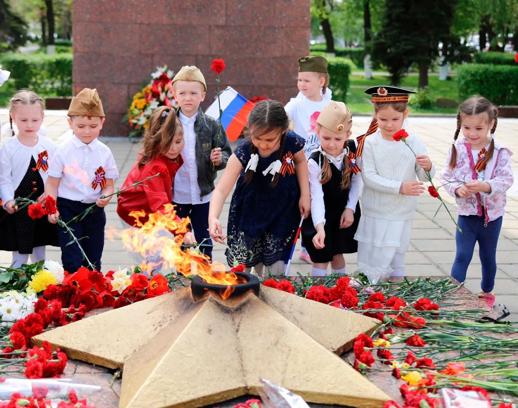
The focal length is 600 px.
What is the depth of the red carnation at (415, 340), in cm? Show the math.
Endpoints: (404, 341), (425, 341)
True size ≈ 9.6 cm
Size in pixels = 425 - 404 = 21 px
Depth = focal length × true size / size in pixels = 600 × 9.6 / 21 = 274.3 cm
